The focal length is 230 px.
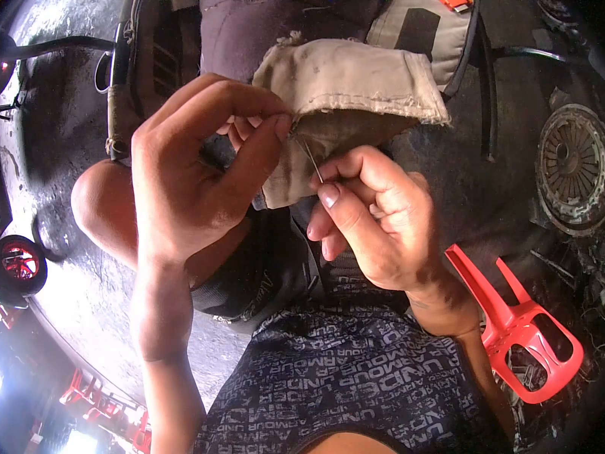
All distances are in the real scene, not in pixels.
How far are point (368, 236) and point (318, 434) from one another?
17.3 cm

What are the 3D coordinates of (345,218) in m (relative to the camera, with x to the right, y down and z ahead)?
(0.027, -0.005, 0.142)

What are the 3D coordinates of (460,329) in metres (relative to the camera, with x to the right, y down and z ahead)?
(0.212, 0.132, 0.232)

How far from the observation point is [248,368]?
0.806ft

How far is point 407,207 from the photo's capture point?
130mm

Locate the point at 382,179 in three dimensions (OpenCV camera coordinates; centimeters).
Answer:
(4.9, -2.9, 13.5)

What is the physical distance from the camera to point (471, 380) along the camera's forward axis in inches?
6.14

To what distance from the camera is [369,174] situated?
139mm

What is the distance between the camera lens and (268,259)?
34.9 cm

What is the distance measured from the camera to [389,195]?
0.444 feet

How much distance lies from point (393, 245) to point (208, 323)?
3.527 ft

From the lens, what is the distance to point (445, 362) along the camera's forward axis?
18.3 cm

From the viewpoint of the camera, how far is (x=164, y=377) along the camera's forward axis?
19.7 cm

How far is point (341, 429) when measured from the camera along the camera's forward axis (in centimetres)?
14.1
